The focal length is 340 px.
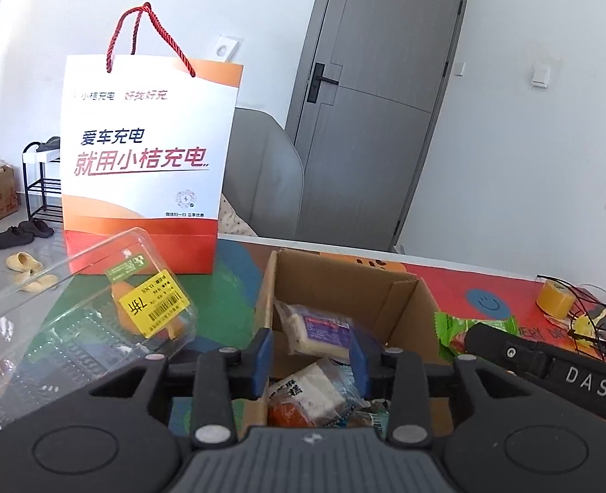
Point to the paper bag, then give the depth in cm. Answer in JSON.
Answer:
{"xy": [144, 166], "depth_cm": 33.6}

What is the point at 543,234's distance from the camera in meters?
0.986

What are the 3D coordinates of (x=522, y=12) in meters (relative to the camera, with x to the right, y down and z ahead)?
(1.006, -1.100, 1.018)

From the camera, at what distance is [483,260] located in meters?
1.326

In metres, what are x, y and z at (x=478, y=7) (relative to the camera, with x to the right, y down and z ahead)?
(0.990, -1.385, 1.369)

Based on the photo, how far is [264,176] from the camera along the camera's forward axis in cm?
95.2

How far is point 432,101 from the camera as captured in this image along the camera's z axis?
1803 millimetres

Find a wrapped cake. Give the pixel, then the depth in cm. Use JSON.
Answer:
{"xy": [316, 331], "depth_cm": 27.3}

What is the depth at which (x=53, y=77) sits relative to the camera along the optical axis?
1425 mm

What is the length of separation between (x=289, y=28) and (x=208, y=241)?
163.3 cm

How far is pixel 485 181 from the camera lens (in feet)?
4.448

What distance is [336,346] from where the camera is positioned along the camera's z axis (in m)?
0.273

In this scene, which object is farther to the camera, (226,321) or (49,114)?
(49,114)

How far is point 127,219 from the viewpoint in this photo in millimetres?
358

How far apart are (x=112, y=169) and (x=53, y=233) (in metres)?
1.866

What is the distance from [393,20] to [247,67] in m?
0.871

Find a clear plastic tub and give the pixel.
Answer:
(76, 315)

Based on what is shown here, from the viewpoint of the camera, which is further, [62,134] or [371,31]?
[371,31]

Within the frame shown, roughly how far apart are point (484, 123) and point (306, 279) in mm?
1509

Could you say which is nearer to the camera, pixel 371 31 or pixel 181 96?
pixel 181 96
